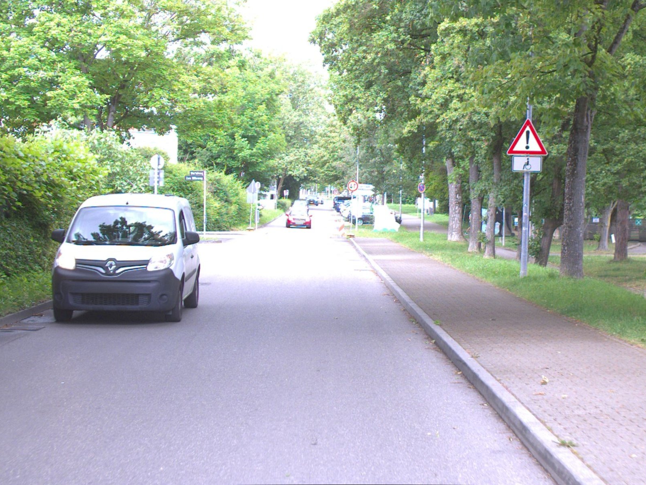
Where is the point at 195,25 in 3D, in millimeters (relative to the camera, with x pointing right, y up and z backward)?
(-5334, 8992, -57827)

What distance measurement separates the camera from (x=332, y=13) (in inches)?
1778

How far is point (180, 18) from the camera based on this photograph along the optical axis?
60.3m

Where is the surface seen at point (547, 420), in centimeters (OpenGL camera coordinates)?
(155, -122, -955)

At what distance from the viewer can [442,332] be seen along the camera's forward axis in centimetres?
1697

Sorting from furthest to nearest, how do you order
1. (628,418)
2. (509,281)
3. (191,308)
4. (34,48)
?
(34,48), (509,281), (191,308), (628,418)

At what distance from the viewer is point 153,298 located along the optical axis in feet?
63.3

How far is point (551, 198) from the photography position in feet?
126

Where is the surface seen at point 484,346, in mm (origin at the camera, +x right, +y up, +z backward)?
(1741, -1119, -14917)

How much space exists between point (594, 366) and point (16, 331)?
8.15 metres

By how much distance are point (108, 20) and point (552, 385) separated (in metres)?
47.2

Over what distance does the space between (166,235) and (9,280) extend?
2.54 m

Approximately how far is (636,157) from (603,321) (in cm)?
1718

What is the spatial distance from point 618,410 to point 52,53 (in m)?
44.8

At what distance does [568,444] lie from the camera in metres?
8.56

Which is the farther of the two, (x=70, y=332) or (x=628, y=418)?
(x=70, y=332)

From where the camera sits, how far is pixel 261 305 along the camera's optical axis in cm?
2301

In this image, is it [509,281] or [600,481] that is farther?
[509,281]

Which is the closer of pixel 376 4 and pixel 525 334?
pixel 525 334

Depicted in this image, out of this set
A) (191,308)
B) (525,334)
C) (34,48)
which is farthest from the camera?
(34,48)

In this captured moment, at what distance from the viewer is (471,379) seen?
42.3 feet

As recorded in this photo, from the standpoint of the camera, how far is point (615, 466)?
25.7ft

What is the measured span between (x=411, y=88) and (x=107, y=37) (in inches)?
590
